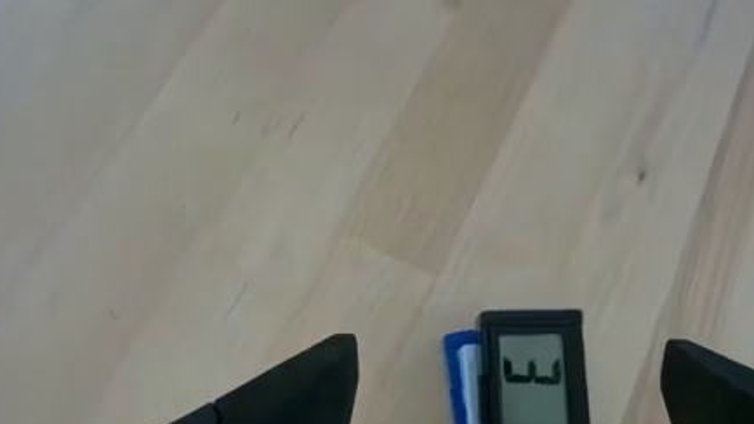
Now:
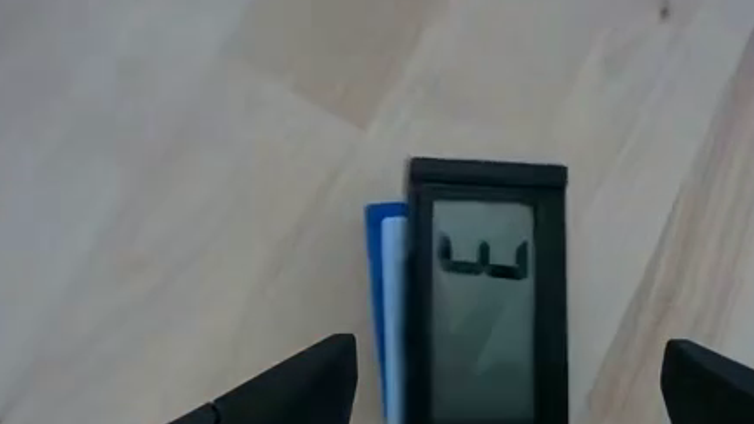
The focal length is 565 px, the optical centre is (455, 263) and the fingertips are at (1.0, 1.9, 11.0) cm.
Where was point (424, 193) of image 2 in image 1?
[493, 332]
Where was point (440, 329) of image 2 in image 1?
[507, 420]
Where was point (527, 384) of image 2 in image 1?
out of view
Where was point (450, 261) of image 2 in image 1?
[511, 375]
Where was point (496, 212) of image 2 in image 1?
[537, 341]
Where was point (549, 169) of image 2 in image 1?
[570, 312]
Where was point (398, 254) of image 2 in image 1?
[475, 371]
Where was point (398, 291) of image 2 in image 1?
[476, 395]
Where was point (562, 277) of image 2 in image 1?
[583, 380]
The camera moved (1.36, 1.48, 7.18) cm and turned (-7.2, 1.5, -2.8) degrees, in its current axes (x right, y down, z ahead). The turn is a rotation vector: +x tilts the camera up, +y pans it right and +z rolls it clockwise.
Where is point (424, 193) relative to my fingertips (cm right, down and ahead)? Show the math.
Same point in image 1: (493, 332)
Lens distortion: small
Without the rotation = (493, 332) rotated by (7.2, -1.5, 2.8) degrees = (476, 262)
Disparity in y = 262 - 193 = 69 px
Pixels from centre = 262 - 263 = -1 px
Depth = (focal length * move down - pixels from centre * move ahead) / disparity = (565 * 1.48 - (-1) * 7.18) / 69 = (836.2 - (-7.18)) / 69 = 843.38 / 69 = 12.2 cm
Right of the camera = (x - centre x) * depth / focal length = (424 - 455) * 12.2 / 565 = -0.7 cm
Down from the camera = (y - centre y) * depth / focal length = (193 - 263) * 12.2 / 565 = -1.5 cm
From the fingertips = (right, down, depth) - fingertips = (-0.7, -1.5, 12.2) - (1.0, 1.9, 11.0) = (-1.7, -3.4, 1.2) cm
Is that point where the fingertips would close? no
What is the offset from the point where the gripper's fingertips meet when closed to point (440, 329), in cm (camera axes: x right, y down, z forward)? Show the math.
Same point in image 1: (507, 420)
Lens distortion: small
Without the rotation = (507, 420) rotated by (7.2, -1.5, 2.8) degrees = (485, 347)
Disparity in x = 485 - 440 = 45 px
Pixels from centre = 485 - 455 = 30 px
Depth = (focal length * move right - pixels from centre * move ahead) / disparity = (565 * 1.36 - 30 * 7.18) / 45 = (768.4 - 215.4) / 45 = 553 / 45 = 12.3 cm
Right of the camera = (x - centre x) * depth / focal length = (440 - 455) * 12.3 / 565 = -0.3 cm
Down from the camera = (y - centre y) * depth / focal length = (329 - 263) * 12.3 / 565 = 1.4 cm
From the fingertips = (right, down, depth) - fingertips = (-0.3, 1.4, 12.3) - (1.0, 1.9, 11.0) = (-1.3, -0.5, 1.3) cm
Is that point where the fingertips would close? maybe
